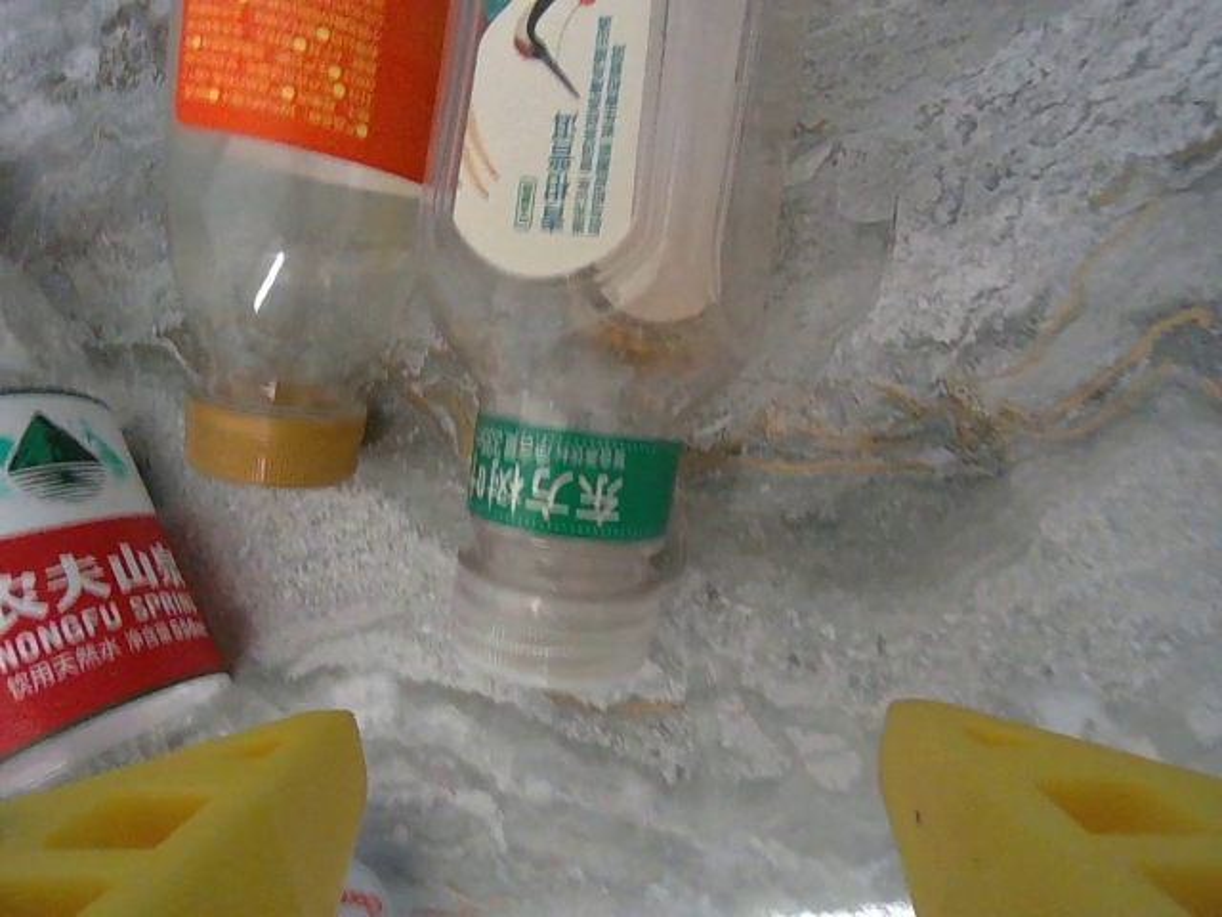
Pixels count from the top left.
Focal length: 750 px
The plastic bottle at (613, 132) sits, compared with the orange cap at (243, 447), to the right in the photo.
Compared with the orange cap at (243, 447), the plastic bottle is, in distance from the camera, closer.
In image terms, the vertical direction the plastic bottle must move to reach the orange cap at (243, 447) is down.
